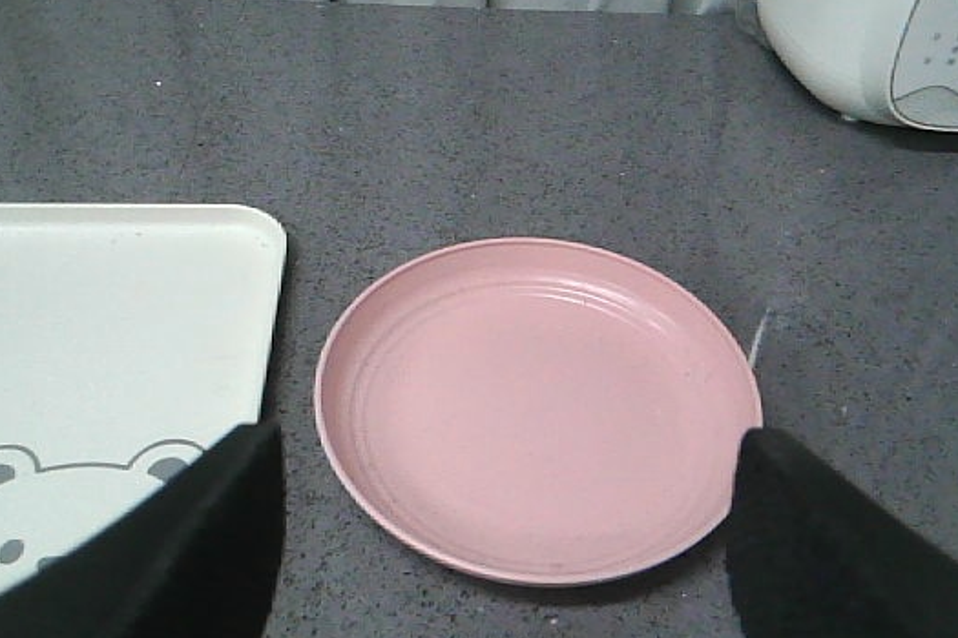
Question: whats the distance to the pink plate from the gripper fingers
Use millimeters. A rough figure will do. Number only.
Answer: 303

